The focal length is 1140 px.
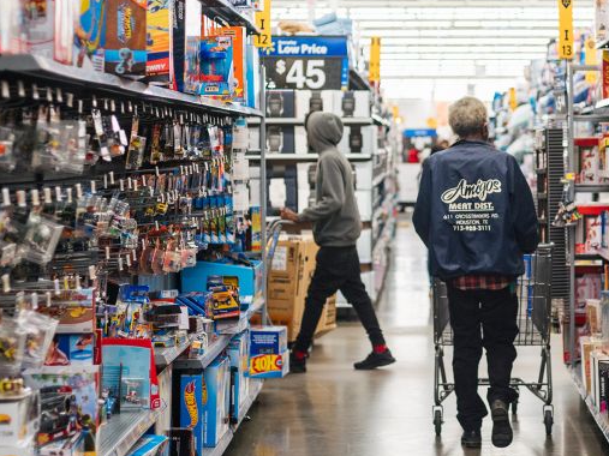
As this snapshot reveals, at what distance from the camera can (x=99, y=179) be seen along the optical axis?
428cm

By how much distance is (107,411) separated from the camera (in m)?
3.85

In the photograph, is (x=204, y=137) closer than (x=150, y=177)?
No

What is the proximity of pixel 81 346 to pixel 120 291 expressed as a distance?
1011 millimetres

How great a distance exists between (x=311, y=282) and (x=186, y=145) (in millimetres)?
2978

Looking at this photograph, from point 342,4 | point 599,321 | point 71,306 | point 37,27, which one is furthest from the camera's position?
point 342,4

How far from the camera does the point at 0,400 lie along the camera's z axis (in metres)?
2.74

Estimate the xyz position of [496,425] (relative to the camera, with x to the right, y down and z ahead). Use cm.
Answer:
(97, 100, 580)

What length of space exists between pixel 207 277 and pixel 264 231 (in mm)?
1260

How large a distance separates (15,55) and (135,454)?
1699mm

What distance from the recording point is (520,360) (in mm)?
8580

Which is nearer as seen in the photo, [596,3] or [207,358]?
[207,358]

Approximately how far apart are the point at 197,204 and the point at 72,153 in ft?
8.30

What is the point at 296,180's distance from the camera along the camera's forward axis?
405 inches

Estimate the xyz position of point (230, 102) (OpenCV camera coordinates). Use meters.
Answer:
(-0.38, -0.64, 5.83)

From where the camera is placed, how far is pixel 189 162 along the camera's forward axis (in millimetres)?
5624

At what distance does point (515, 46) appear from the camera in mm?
32422

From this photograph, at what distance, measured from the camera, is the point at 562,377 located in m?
8.02

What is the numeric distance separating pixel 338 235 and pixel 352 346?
1.58 metres

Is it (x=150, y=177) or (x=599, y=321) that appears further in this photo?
(x=599, y=321)

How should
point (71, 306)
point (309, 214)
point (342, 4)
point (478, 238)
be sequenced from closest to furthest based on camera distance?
point (71, 306)
point (478, 238)
point (309, 214)
point (342, 4)

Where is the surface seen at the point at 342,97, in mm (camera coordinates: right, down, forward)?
(354, -1200, 10529)

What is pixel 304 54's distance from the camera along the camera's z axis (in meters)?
10.8
